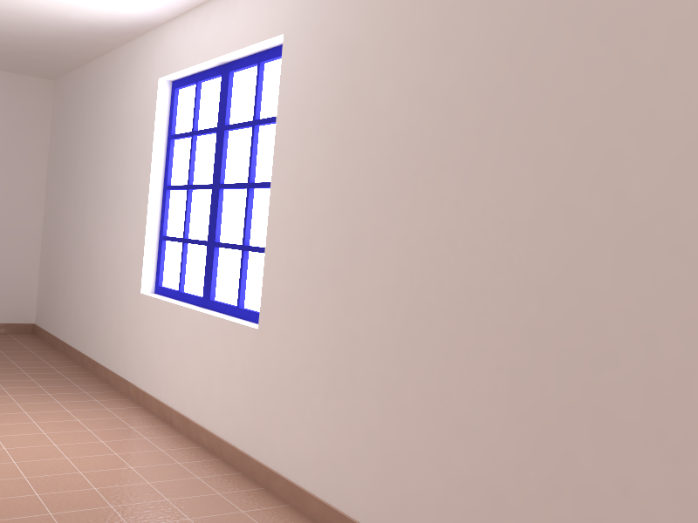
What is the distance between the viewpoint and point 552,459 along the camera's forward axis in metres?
2.21

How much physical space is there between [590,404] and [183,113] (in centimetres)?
388

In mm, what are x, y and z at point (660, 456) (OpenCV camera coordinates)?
(781, 488, 1926)

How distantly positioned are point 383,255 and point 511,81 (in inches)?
33.2

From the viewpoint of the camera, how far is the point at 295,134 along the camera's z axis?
3573 mm

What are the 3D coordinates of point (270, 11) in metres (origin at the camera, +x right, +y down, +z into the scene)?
(-0.39, -1.25, 3.86)

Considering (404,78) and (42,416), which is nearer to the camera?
(404,78)

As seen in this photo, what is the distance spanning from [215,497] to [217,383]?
2.63ft

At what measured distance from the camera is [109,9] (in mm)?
4885

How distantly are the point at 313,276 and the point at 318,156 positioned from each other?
1.73 ft

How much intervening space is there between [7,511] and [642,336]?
2481 millimetres

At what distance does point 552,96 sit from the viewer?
90.2 inches

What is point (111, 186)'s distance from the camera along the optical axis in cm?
588

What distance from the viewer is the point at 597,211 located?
213cm

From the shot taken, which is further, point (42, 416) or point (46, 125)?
point (46, 125)

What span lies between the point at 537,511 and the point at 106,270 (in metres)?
4.37

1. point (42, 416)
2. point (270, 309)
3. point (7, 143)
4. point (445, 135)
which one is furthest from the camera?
point (7, 143)

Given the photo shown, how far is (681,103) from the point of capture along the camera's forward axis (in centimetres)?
193

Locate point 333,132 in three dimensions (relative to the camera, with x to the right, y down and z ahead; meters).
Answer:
(-0.06, -0.55, 3.30)

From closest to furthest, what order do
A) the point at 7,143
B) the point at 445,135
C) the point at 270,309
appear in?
the point at 445,135 → the point at 270,309 → the point at 7,143

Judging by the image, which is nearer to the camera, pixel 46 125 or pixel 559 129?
pixel 559 129

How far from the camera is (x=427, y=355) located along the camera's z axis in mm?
2695

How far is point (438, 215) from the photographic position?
2.69 metres
